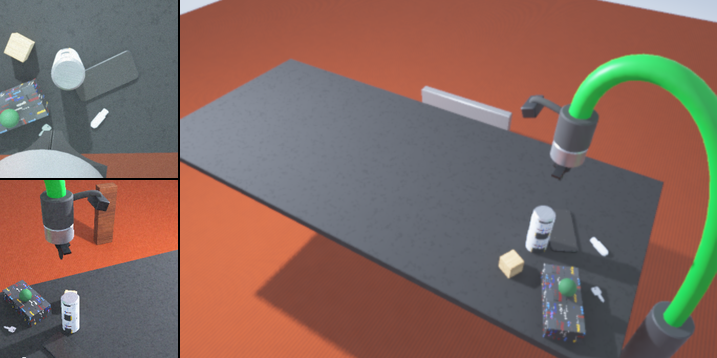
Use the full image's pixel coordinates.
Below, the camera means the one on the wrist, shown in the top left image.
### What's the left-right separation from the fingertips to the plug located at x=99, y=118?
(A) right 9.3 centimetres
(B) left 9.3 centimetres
(A) right 9.3 centimetres

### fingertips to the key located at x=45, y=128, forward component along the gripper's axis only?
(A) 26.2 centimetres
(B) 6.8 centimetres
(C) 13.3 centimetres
(A) 26.2 centimetres

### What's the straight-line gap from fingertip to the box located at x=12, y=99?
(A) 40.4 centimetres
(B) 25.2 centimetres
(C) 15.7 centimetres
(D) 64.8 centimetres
(B) 25.2 centimetres

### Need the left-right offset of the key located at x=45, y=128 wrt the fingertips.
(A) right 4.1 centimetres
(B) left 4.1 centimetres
(B) left 4.1 centimetres

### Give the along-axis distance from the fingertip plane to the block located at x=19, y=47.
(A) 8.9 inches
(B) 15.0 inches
(A) 8.9 inches

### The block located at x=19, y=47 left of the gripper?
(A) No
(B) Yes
(B) Yes

